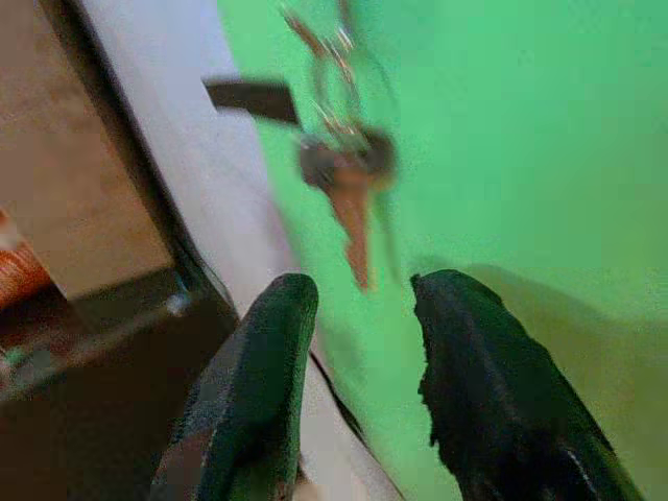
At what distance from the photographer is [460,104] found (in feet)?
0.274

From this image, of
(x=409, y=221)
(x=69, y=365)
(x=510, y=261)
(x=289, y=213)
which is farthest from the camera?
(x=69, y=365)

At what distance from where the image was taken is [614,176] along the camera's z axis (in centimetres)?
6.7

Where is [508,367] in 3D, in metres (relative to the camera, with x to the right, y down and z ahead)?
(0.027, 0.019, 0.066)

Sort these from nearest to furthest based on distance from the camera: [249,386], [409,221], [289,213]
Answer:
1. [249,386]
2. [409,221]
3. [289,213]

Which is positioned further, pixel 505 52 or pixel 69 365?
pixel 69 365

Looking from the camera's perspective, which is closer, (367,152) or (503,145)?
(503,145)

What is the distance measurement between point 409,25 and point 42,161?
1.947 ft

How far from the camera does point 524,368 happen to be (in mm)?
65

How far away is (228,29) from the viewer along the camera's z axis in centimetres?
16.1

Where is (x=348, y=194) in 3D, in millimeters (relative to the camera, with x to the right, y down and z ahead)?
(4, -15, 120)

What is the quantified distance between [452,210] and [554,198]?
1.03 inches

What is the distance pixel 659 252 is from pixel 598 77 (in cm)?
2.9

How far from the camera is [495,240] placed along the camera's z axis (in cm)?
9.3

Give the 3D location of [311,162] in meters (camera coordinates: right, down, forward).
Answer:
(-0.007, -0.025, 0.127)

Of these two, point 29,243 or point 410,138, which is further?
point 29,243

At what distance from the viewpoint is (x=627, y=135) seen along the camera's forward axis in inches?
2.48

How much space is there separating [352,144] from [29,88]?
1.823 feet

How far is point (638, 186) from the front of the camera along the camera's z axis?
0.065m

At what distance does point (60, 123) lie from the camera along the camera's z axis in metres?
0.521

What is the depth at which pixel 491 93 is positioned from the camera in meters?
0.077

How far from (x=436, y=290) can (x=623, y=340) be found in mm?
35

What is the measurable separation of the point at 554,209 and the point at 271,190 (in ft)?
0.488
